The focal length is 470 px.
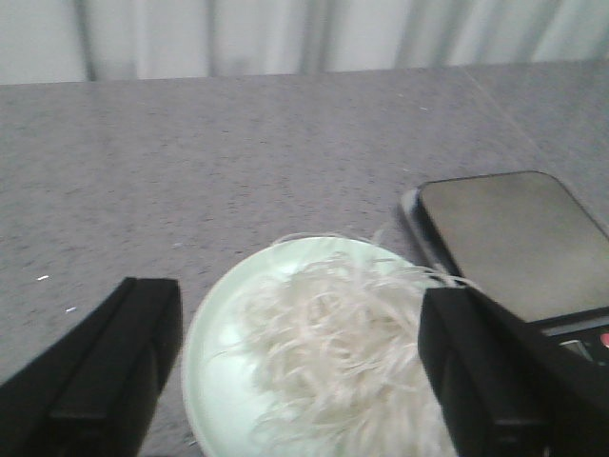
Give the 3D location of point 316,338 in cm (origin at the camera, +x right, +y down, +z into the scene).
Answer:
(0.6, 7.4, 26.6)

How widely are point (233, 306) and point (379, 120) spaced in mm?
294

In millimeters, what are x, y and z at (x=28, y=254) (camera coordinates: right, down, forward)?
(-208, 35, 353)

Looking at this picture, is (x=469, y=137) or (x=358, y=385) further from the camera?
(x=469, y=137)

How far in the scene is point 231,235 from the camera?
1.255 ft

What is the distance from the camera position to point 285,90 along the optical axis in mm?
555

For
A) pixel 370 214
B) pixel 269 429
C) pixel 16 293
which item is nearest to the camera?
pixel 269 429

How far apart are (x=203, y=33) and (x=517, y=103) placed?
0.39 m

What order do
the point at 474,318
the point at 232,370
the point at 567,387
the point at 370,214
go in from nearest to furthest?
the point at 567,387 < the point at 474,318 < the point at 232,370 < the point at 370,214

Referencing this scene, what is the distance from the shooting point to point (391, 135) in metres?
0.51

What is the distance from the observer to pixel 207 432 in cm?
26.0

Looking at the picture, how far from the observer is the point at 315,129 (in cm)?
50.1

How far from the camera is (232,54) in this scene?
572 millimetres

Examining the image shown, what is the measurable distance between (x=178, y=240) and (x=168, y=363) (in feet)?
0.94

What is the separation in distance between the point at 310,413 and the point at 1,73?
48.3cm

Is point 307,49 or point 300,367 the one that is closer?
point 300,367

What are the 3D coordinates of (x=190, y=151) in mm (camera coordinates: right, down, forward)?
(-112, -54, 457)

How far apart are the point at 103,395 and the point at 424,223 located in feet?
1.06

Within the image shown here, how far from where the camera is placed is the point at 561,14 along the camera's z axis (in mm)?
632

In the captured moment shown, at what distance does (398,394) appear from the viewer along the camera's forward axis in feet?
0.80

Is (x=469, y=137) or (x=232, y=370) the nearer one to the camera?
(x=232, y=370)

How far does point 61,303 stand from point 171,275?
75 mm

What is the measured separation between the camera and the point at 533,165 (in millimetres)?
488
